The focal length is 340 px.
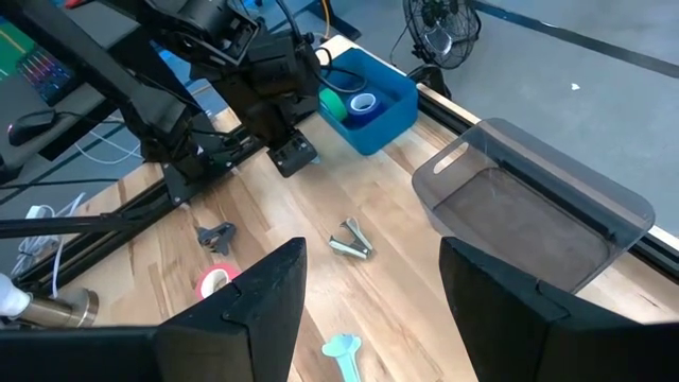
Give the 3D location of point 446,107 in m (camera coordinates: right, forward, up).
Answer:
(0.156, 0.539, 0.133)

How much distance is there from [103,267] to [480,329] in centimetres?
68.9

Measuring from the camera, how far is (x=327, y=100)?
0.571 metres

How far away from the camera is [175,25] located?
34.2cm

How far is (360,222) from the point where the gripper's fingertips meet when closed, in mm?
376

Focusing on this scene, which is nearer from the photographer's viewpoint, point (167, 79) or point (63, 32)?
point (63, 32)

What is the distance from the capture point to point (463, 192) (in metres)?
0.460

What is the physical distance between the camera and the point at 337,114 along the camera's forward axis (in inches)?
22.76

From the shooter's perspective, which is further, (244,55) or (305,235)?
(305,235)

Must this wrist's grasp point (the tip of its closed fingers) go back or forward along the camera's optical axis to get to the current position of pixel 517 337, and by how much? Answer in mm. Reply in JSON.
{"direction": "back", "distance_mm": 42}

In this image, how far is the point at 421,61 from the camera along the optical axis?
193.5 cm

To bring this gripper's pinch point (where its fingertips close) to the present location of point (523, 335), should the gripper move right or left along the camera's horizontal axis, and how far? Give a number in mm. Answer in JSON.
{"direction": "right", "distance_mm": 23}

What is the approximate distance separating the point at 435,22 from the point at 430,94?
1304 millimetres

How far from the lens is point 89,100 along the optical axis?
0.869 metres

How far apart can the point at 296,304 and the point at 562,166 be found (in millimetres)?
378

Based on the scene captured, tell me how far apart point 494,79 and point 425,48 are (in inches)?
16.34

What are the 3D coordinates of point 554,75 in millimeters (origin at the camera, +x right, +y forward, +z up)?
(1000, 1649, 563)

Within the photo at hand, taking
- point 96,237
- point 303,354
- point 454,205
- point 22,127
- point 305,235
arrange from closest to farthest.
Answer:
point 303,354 < point 454,205 < point 305,235 < point 96,237 < point 22,127

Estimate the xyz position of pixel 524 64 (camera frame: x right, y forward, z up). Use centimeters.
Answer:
(90.9, 175.0, 65.7)

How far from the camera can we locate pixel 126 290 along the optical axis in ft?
1.795

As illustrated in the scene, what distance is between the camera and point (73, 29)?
16.78 inches

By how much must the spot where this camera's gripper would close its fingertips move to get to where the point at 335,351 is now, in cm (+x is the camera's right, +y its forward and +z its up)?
(-2.2, 26.0, -15.1)

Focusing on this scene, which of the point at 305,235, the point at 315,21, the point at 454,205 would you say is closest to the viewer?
the point at 454,205

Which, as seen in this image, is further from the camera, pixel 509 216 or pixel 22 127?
pixel 22 127

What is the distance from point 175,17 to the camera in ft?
1.099

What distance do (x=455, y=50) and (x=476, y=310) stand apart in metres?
1.970

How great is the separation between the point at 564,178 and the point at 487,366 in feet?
1.205
